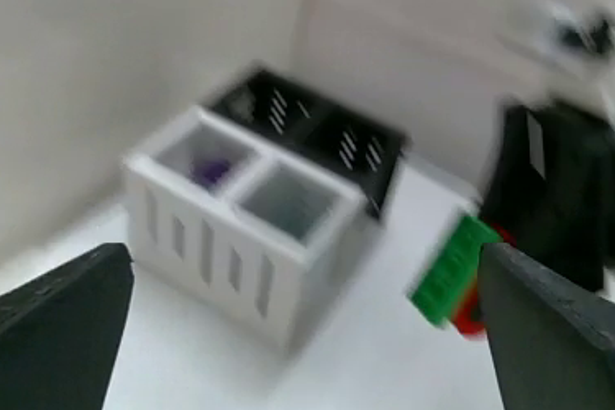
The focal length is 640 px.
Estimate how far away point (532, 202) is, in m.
0.394
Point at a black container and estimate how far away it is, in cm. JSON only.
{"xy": [325, 132], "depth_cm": 68.0}
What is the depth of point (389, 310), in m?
0.655
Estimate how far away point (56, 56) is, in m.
0.564
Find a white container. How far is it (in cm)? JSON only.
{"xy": [251, 238], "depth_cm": 52.8}
